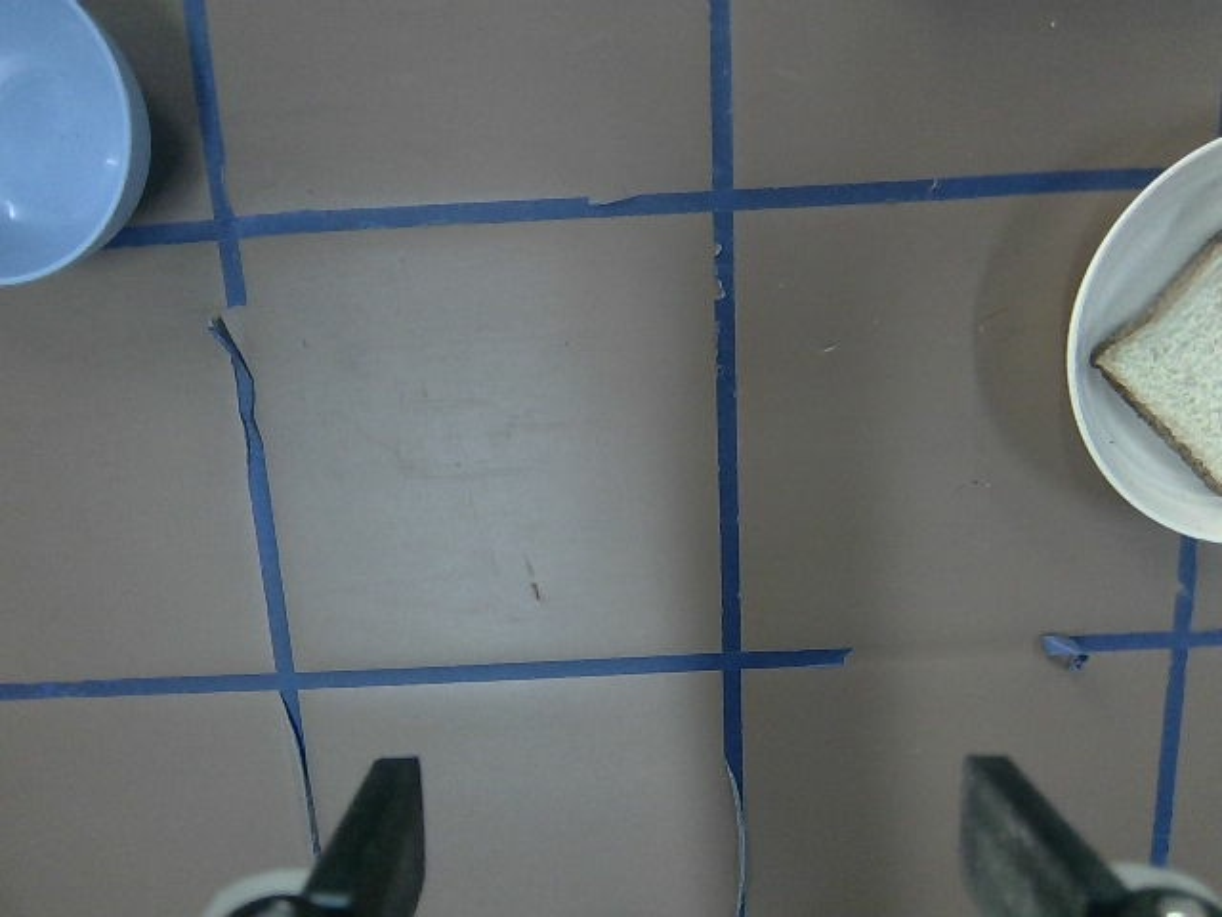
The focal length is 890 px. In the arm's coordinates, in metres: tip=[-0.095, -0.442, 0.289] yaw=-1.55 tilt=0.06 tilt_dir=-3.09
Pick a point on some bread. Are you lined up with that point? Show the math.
Bread: at (1159, 362)
Going straight down, the gripper lands at: (643, 475)
Error right in the picture ≈ 0.246 m
Error up in the picture ≈ 0.054 m
Picture right, in the arm's axes = (cos(yaw), sin(yaw)) = (cos(-1.55), sin(-1.55)) = (0.021, -1.000)
Picture up, in the arm's axes = (-sin(yaw), cos(yaw)) = (1.000, 0.021)
Move = error right × picture right + error up × picture up = 0.246 × (0.021, -1.000) + 0.054 × (1.000, 0.021) = (0.059, -0.245) m
Target = tip + move = (-0.095, -0.442) + (0.059, -0.245) = (-0.036, -0.687) m
Distance to move = √(0.059² + (-0.245)²) = 0.252 m
Lined up (within 0.02 m)? 0.252 ≥ 0.02, so no
